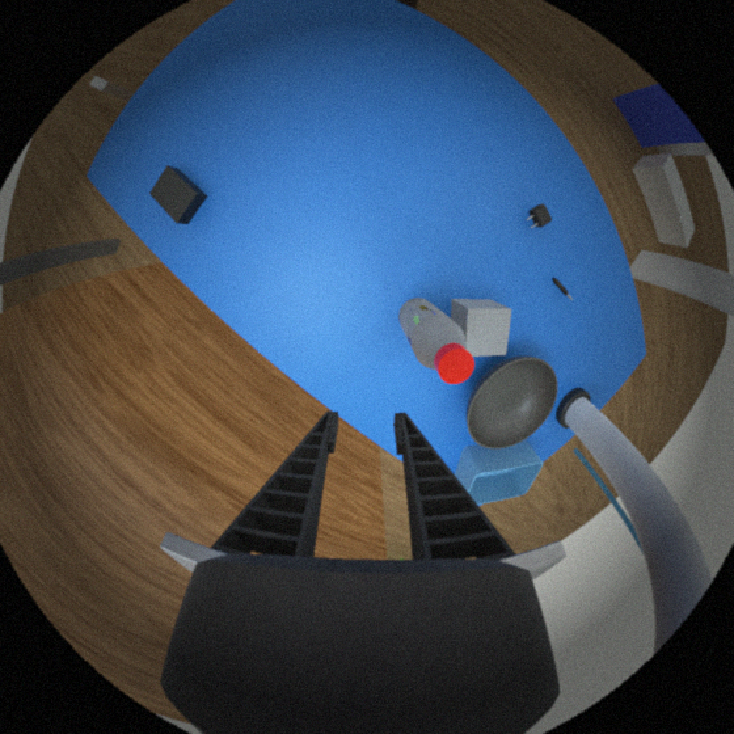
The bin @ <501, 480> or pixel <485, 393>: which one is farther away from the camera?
bin @ <501, 480>
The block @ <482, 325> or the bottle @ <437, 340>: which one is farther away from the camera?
block
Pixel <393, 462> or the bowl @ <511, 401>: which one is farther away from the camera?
pixel <393, 462>
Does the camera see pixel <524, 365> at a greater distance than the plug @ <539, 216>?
yes
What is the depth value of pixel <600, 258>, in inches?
10.8
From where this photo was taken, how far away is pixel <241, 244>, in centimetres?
28.0
